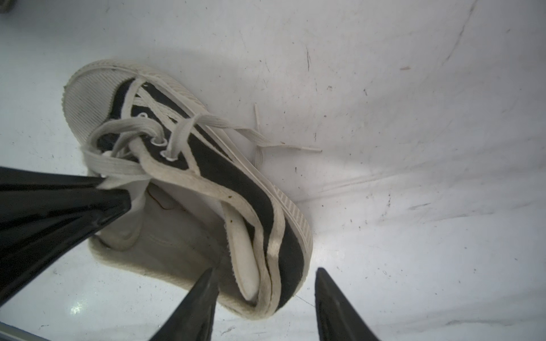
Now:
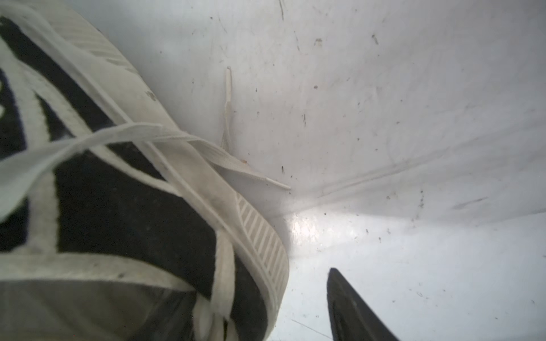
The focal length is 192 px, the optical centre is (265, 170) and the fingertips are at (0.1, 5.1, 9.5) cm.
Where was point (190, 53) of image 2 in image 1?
[241, 81]
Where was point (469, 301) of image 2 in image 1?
[418, 280]
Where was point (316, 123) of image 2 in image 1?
[323, 139]
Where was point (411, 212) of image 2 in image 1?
[382, 209]
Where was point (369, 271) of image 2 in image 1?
[350, 252]
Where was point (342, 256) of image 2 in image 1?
[332, 239]
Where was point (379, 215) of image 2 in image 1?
[360, 209]
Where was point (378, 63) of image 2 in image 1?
[366, 107]
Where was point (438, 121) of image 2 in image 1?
[401, 148]
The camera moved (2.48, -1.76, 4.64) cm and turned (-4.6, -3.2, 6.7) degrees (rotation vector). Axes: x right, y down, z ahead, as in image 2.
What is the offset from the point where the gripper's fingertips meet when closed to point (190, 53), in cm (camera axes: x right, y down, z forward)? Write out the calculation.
Same point in image 1: (241, 81)
Lens distortion: small
Corrected for the turn = (241, 81) rotated by (4.6, 3.2, -6.7) degrees = (240, 65)
Disparity in x = 240 - 190 = 50 px
Pixels from centre = 240 - 265 = -25 px
Depth = (focal length · move right - pixels from centre · move ahead) / disparity = (192 · 2.48 - (-25) · 4.64) / 50 = (476.16 - (-116)) / 50 = 592.16 / 50 = 11.8 cm
Right of the camera ≈ -4.6 cm
Down from the camera ≈ -6.7 cm
From the fingertips = (right, down, depth) - fingertips = (-4.6, -6.7, 11.8) - (0.1, 5.1, 9.5) = (-4.7, -11.8, 2.3) cm
Between the fingers? no
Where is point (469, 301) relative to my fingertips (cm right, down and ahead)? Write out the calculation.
Same point in image 1: (418, 280)
Lens distortion: small
Corrected for the turn = (418, 280) rotated by (4.6, 3.2, -6.7) degrees = (441, 246)
Disparity in y = 246 - 301 = -55 px
Pixels from centre = 246 - 170 = 76 px
Depth = (focal length · move down - pixels from centre · move ahead) / disparity = (192 · (-1.76) - 76 · 4.64) / (-55) = (-337.92 - 352.64) / (-55) = -690.56 / (-55) = 12.6 cm
Right of the camera ≈ 13.5 cm
Down from the camera ≈ 8.1 cm
From the fingertips = (right, down, depth) - fingertips = (13.5, 8.1, 12.6) - (0.1, 5.1, 9.5) = (13.4, 3.0, 3.1) cm
Between the fingers? no
